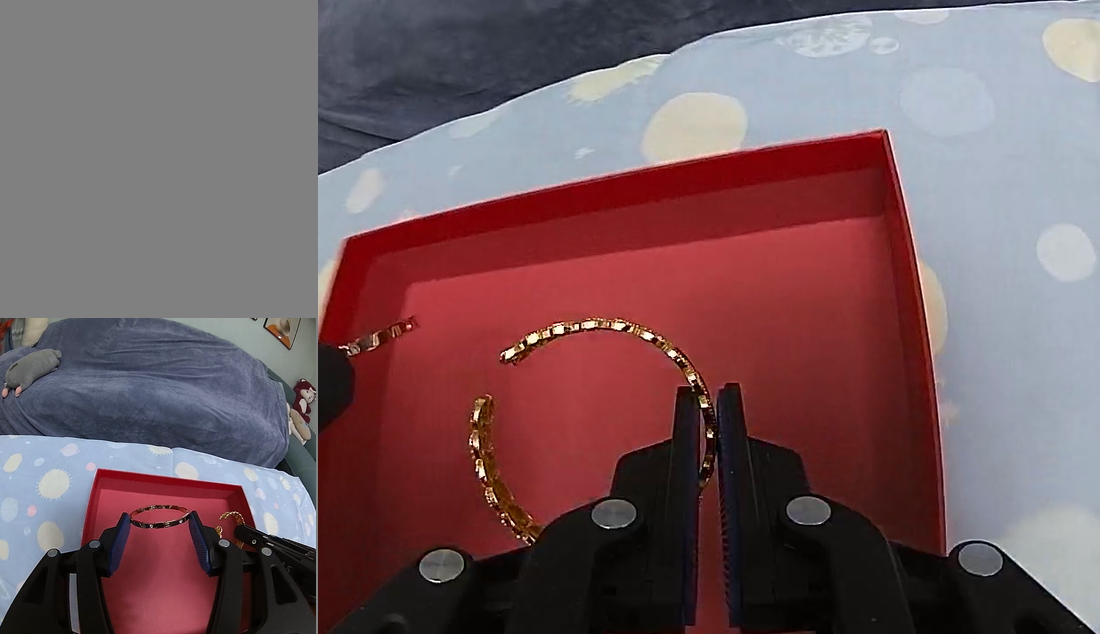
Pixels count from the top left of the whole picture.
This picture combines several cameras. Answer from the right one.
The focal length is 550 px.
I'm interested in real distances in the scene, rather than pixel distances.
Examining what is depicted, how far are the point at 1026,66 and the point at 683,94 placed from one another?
6.56 inches

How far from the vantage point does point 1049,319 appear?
16.4 centimetres

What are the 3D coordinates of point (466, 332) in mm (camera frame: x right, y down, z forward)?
(-109, 9, 233)

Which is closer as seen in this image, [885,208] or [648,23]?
[885,208]

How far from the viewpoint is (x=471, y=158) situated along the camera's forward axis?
288mm

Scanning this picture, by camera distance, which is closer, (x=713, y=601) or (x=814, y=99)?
(x=713, y=601)

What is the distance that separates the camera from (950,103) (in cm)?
20.8

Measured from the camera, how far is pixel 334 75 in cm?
66.7

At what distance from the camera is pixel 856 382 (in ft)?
0.580

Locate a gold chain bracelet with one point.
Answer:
(617, 324)

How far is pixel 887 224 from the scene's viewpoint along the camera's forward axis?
0.604 ft

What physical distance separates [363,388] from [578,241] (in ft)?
0.420

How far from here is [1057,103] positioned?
19.1cm

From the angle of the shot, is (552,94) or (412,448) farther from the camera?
(552,94)

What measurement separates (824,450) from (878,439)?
0.70 inches

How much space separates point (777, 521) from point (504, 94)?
783 mm

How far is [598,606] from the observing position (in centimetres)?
6.5

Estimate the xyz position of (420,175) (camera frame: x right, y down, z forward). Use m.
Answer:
(-0.178, -0.084, 0.299)
